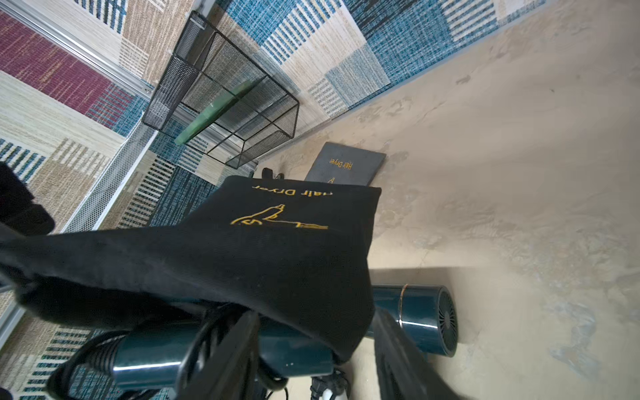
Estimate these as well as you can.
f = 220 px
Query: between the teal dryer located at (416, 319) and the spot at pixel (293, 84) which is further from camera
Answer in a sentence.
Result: Of the teal dryer located at (416, 319) and the spot at pixel (293, 84), the one with the larger depth is the spot at pixel (293, 84).
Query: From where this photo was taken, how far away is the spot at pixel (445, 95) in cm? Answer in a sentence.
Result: The photo places the spot at pixel (445, 95) at a depth of 42.9 cm.
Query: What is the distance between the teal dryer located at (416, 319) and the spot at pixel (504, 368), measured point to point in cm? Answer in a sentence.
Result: As the crow flies, the teal dryer located at (416, 319) to the spot at pixel (504, 368) is 9.7 cm.
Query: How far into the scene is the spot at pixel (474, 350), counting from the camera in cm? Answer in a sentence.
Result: The spot at pixel (474, 350) appears at a camera distance of 25.6 cm.
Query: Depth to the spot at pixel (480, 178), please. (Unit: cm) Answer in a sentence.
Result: The depth at the spot at pixel (480, 178) is 32.7 cm.
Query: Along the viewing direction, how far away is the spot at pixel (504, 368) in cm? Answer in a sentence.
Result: Along the camera's viewing axis, the spot at pixel (504, 368) is 23.5 cm out.
